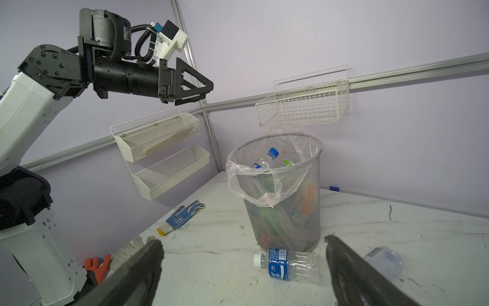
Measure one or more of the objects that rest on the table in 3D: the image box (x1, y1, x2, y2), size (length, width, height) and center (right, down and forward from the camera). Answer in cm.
1. small blue object: [268, 249, 289, 280]; [4.5, 4.4, 6.5]; [9.1, 27.6, 45.2] cm

